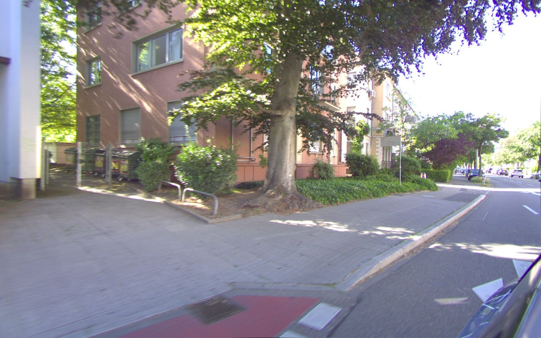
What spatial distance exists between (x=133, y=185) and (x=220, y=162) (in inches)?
217

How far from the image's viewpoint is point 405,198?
39.6ft

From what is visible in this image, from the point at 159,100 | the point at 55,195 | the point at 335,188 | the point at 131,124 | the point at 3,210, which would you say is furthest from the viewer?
the point at 131,124

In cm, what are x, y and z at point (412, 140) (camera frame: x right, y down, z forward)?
(1424, -244, 2745)

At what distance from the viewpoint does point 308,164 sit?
16.7 metres

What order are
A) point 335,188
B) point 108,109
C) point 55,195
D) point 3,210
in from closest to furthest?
1. point 3,210
2. point 55,195
3. point 335,188
4. point 108,109

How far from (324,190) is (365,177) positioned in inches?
282

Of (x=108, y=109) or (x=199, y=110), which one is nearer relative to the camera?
(x=199, y=110)

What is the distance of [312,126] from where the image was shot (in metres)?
9.77

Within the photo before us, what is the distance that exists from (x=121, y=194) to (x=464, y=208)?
11890 millimetres

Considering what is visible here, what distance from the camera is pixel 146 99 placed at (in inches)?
541

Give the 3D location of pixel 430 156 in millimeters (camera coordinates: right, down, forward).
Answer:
(16626, -902, 28393)

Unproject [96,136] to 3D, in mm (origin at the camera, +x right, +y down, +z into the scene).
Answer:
(-10141, -1666, 16686)

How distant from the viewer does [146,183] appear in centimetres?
1018

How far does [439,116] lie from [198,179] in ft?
92.6

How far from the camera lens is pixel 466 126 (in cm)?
3128

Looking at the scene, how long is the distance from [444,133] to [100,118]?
29.8 m

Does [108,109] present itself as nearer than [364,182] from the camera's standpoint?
No

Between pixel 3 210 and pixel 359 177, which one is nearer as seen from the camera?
pixel 3 210

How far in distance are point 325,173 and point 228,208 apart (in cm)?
771

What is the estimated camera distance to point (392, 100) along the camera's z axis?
3467 centimetres

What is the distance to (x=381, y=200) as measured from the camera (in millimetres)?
11020

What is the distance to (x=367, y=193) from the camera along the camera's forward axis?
12.1m
